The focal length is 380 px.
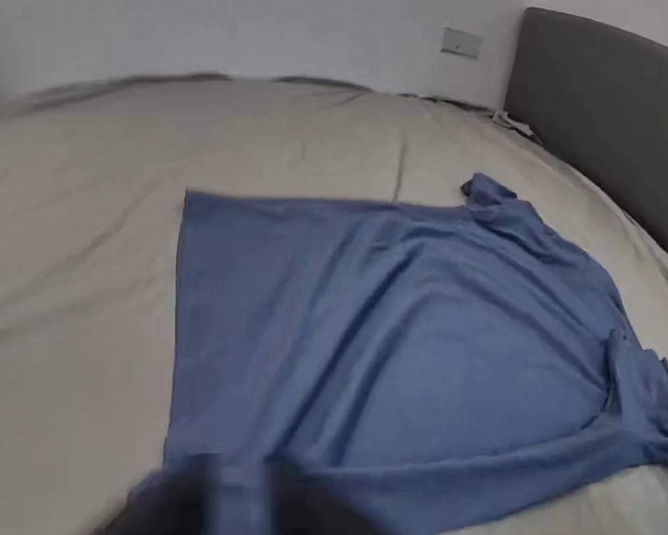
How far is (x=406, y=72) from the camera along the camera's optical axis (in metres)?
1.342

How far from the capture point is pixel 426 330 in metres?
0.382

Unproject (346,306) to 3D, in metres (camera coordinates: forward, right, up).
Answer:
(0.378, 0.013, -0.038)

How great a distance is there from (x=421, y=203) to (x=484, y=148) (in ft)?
1.625

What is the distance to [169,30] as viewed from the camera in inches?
41.78

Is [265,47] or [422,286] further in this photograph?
[265,47]

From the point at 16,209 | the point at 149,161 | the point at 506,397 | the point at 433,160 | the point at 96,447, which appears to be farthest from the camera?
the point at 433,160

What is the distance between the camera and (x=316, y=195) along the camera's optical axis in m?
0.567

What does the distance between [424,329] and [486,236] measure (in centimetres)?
25.4

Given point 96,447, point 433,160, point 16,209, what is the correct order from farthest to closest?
point 433,160, point 16,209, point 96,447

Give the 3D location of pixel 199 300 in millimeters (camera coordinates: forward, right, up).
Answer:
(350, -131, -32)

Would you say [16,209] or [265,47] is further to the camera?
[265,47]

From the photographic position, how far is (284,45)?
3.923 ft

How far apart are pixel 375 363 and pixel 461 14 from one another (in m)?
1.453

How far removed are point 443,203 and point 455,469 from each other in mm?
466

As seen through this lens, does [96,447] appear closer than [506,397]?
Yes

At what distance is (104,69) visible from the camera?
107.8cm

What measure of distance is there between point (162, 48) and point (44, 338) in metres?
1.230

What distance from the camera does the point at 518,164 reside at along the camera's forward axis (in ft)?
3.080

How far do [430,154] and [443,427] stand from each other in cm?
66.8

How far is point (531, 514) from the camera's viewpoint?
0.248 m

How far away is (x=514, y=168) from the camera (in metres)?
0.909

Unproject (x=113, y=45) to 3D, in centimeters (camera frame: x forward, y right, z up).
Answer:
(103.2, -72.6, 82.5)
